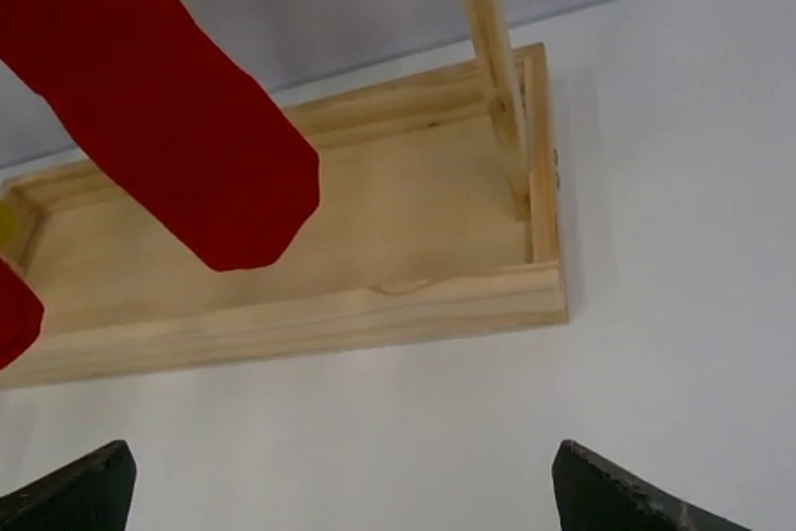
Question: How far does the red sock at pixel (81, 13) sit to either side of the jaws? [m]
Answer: Best guess: 0.094 m left.

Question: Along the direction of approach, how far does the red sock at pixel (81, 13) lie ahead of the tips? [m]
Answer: 0.170 m or so.

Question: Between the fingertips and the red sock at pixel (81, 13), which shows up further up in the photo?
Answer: The red sock at pixel (81, 13) is further up in the photo.

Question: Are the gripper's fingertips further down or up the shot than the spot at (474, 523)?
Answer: In the shot, the gripper's fingertips appear further up.

